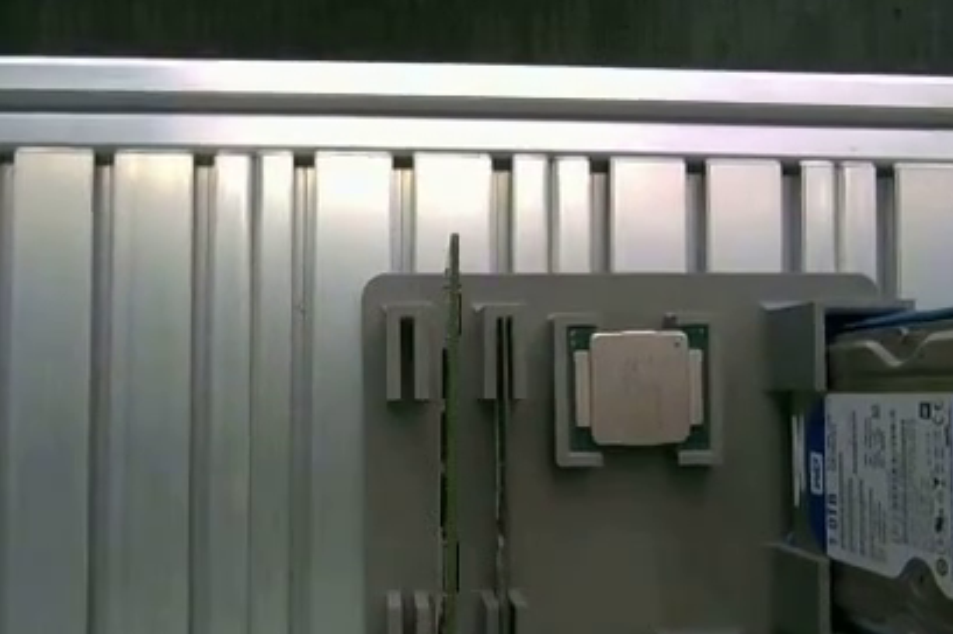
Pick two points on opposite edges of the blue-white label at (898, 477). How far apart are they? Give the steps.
Actual size: about 5.7 cm
Endpoints: (898, 395), (898, 574)
Size in pixels = 574 - 395 = 179 px
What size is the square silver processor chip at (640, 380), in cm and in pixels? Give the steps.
Actual size: about 4.3 cm
Endpoints: (640, 332), (640, 446)
Size in pixels = 446 - 332 = 114 px
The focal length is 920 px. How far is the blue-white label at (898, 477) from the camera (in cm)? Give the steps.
Depth = focal length * actual size / size in pixels = 920 * 5.7 / 179 = 29.3 cm
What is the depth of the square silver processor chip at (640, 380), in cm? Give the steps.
Depth = focal length * actual size / size in pixels = 920 * 4.3 / 114 = 34.7 cm
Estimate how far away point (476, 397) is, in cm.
35.8
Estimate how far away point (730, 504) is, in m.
0.362
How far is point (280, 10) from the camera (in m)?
1.225
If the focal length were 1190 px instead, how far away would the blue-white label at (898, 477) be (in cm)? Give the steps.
Depth = focal length * actual size / size in pixels = 1190 * 5.7 / 179 = 37.9 cm
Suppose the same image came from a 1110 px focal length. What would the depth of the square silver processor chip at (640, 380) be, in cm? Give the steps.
Depth = focal length * actual size / size in pixels = 1110 * 4.3 / 114 = 41.9 cm
